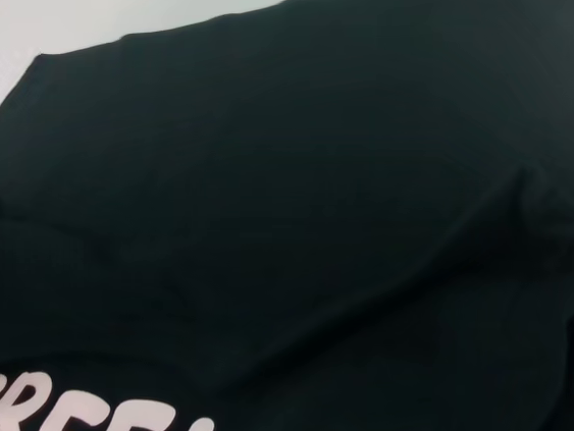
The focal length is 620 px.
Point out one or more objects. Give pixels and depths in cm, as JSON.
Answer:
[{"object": "shirt", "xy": [282, 186], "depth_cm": 37.4}]

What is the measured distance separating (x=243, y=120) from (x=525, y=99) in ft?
0.618

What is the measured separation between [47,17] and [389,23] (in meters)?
0.467

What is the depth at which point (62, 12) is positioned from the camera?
734 mm

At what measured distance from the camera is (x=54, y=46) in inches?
26.44

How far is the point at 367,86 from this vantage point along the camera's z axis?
41.0 cm

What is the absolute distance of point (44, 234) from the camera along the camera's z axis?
1.426 feet

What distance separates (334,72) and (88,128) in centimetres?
21.2

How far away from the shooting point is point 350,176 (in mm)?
356

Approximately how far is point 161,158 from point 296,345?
0.699ft

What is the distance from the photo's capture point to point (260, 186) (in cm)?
38.2

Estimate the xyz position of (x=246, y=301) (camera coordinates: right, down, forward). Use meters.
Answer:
(-0.021, 0.045, 0.321)

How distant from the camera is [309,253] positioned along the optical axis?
0.327m

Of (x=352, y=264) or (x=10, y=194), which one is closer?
(x=352, y=264)

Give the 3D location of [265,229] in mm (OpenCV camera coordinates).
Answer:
(-12, 8, 353)

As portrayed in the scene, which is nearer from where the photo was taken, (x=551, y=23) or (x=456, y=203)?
(x=456, y=203)

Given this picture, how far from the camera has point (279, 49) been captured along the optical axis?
486mm

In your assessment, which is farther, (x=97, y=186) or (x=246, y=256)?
(x=97, y=186)
